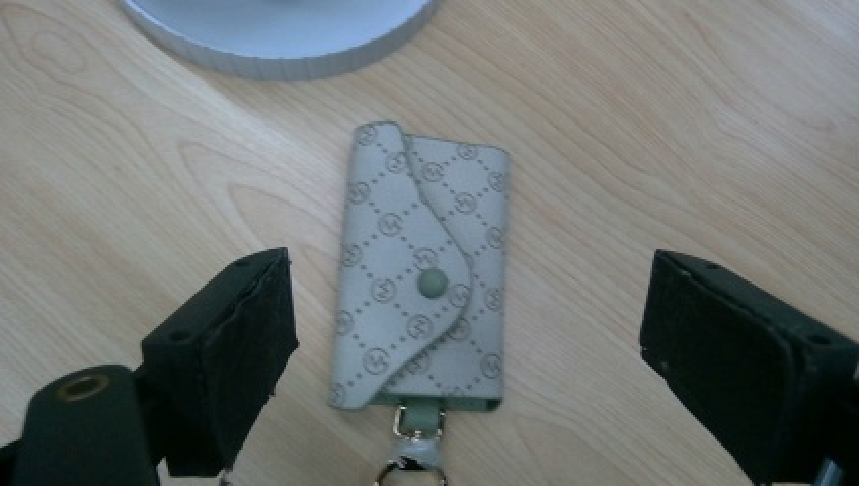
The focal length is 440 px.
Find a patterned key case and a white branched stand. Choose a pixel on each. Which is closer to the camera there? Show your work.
Patterned key case: at (418, 341), depth ≈ 15.1 cm
White branched stand: at (260, 39), depth ≈ 18.4 cm
Comparison: 15.1 < 18.4
Closer to the camera: patterned key case
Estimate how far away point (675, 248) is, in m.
0.204
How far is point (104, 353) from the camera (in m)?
0.159
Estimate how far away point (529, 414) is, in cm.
17.5
